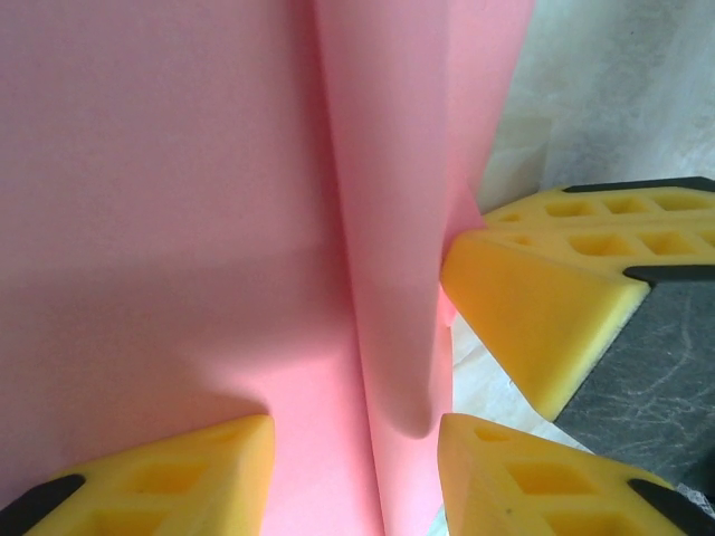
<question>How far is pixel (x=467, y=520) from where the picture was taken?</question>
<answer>Close to 74 mm.</answer>
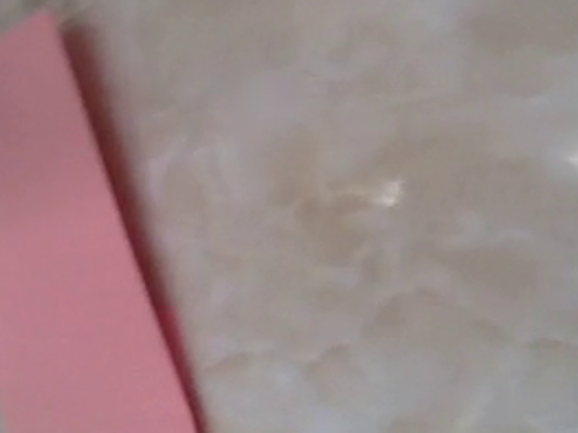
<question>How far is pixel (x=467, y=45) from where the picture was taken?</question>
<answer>Close to 193 mm.</answer>
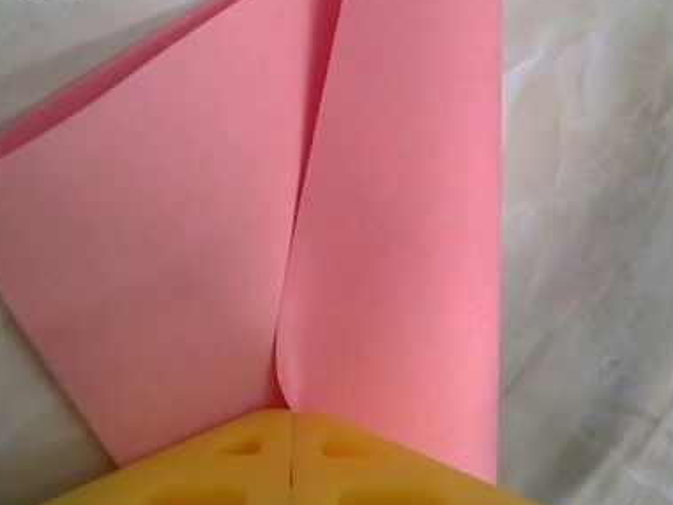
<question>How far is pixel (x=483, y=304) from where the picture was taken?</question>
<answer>Close to 96 mm.</answer>
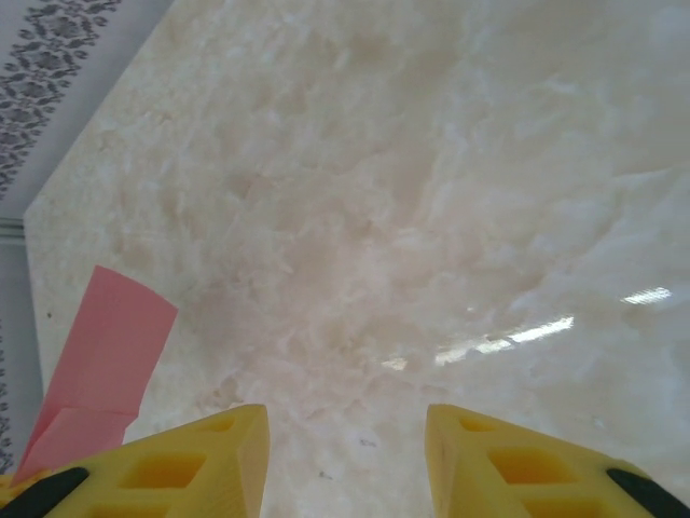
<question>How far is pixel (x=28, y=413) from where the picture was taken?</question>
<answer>Close to 717 mm.</answer>
